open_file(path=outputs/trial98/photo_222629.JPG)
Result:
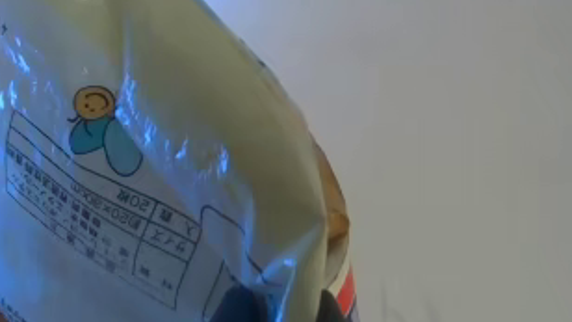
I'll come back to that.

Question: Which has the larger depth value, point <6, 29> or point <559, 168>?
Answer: point <559, 168>

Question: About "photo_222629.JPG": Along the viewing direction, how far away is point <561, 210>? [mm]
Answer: Approximately 248 mm.

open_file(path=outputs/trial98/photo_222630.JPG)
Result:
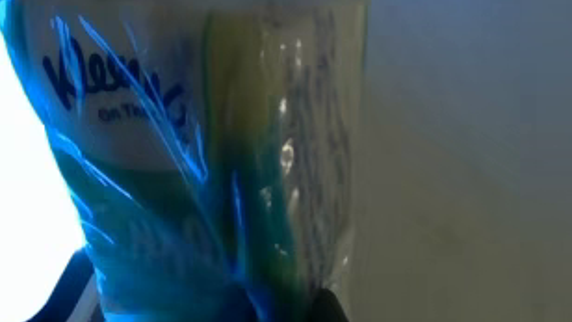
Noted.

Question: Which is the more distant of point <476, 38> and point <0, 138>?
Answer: point <476, 38>

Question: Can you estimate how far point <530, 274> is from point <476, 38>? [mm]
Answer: I get 125 mm.

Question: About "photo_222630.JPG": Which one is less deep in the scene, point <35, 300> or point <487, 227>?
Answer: Looks like point <35, 300>.

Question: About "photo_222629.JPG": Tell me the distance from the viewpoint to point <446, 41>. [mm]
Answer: Estimated at 196 mm.

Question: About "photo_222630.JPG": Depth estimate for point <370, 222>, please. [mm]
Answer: Somewhere near 260 mm.

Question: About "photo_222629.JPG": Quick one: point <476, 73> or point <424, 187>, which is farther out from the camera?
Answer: I think point <424, 187>.

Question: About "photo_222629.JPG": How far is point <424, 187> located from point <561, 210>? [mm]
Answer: I get 56 mm.

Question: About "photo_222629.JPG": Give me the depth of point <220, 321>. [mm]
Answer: About 81 mm.

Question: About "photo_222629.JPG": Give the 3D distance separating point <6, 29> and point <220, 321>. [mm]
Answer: Close to 70 mm.

